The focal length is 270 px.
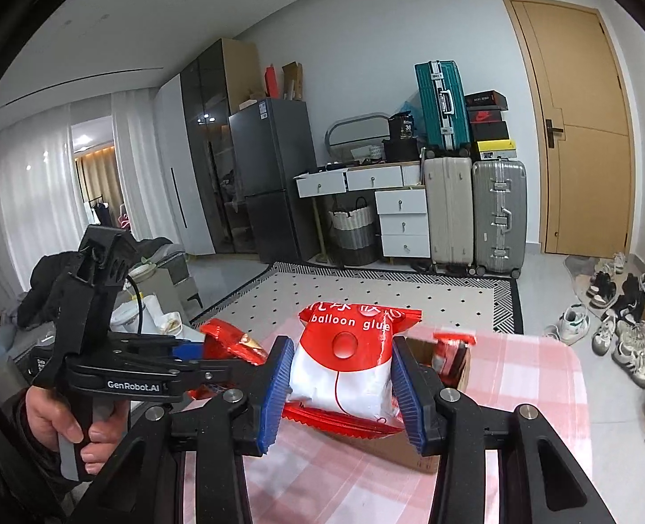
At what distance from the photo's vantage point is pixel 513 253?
1557 millimetres

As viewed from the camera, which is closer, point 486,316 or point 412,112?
point 486,316

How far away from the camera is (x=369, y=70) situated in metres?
1.996

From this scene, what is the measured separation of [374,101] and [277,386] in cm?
254.5

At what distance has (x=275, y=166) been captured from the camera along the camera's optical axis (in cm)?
233.7

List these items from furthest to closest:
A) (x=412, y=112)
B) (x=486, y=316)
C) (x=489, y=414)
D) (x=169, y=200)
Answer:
(x=169, y=200) > (x=412, y=112) > (x=486, y=316) > (x=489, y=414)

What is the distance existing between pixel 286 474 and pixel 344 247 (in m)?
2.065

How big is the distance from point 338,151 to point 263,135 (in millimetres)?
725

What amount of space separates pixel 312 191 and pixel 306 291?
32.80 inches

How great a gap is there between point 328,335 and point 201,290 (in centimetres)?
275.1

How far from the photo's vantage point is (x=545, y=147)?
59.11 inches

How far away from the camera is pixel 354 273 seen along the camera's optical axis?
2249 millimetres

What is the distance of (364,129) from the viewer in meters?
2.234

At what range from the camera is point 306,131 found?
8.106 ft

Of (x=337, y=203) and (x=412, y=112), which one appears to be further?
(x=337, y=203)

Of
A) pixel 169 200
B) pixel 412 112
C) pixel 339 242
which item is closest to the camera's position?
pixel 412 112

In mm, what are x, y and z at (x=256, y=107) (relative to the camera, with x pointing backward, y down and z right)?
(-2168, -1423, -625)

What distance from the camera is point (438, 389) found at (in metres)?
0.078

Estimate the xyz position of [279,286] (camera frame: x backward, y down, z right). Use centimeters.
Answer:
(-230.6, 20.6, -36.5)

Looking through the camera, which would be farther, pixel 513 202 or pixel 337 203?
pixel 337 203

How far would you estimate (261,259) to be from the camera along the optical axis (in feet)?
9.707

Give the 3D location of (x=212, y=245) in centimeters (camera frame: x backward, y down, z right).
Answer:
(-341.2, -23.5, -146.1)

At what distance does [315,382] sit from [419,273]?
2.054 m
